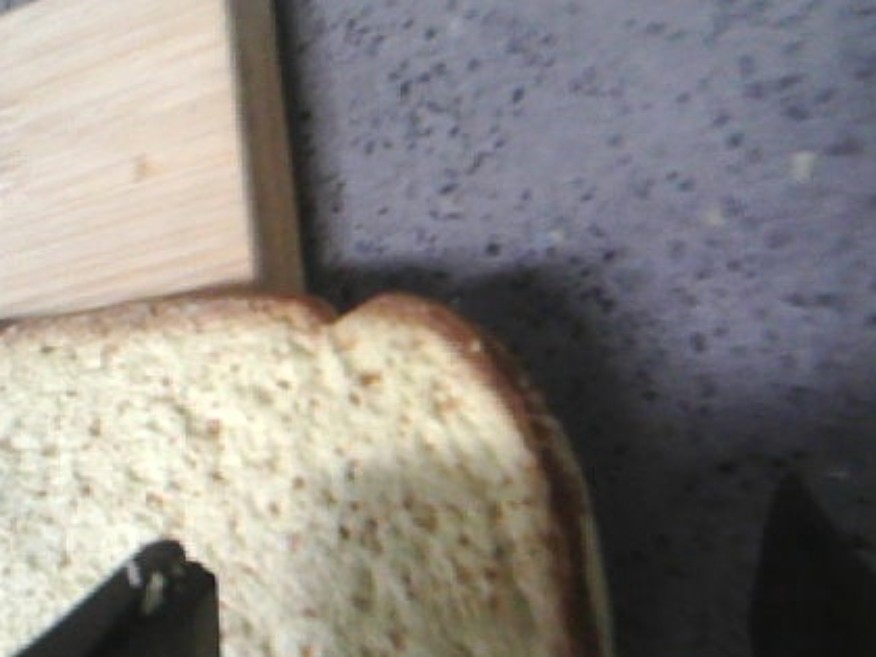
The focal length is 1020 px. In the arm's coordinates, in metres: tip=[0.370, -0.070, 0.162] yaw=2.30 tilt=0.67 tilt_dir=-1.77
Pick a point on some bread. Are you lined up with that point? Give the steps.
Bread: pixel (372, 484)
Going straight down, the gripper lands at: (560, 589)
Gap right in the image ≈ -0.028 m
Gap up in the image ≈ 0.014 m
Image right, in the arm's axes = (cos(yaw), sin(yaw)) = (cos(2.30), sin(2.30)) = (-0.666, 0.746)
Image up, in the arm's axes = (-sin(yaw), cos(yaw)) = (-0.746, -0.666)
Move = gap right × image right + gap up × image up = -0.028 × (-0.666, 0.746) + 0.014 × (-0.746, -0.666) = (0.008, -0.030) m
Goal = tip + move = (0.370, -0.070) + (0.008, -0.030) = (0.378, -0.100) m
Distance to move = √(0.008² + (-0.030)²) = 0.031 m
Lined up (within 0.02 m)? 0.031 ≥ 0.02, so no
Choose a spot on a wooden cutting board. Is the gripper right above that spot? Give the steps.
Wooden cutting board: pixel (80, 153)
Going straight down, the gripper lands at: (560, 589)
Gap right in the image ≈ -0.101 m
Gap up in the image ≈ 0.081 m
Image right, in the arm's axes = (cos(yaw), sin(yaw)) = (cos(2.30), sin(2.30)) = (-0.666, 0.746)
Image up, in the arm's axes = (-sin(yaw), cos(yaw)) = (-0.746, -0.666)
Move = gap right × image right + gap up × image up = -0.101 × (-0.666, 0.746) + 0.081 × (-0.746, -0.666) = (0.007, -0.129) m
Goal = tip + move = (0.370, -0.070) + (0.007, -0.129) = (0.377, -0.199) m
Distance to move = √(0.007² + (-0.129)²) = 0.129 m
Lined up (within 0.02 m)? 0.129 ≥ 0.02, so no
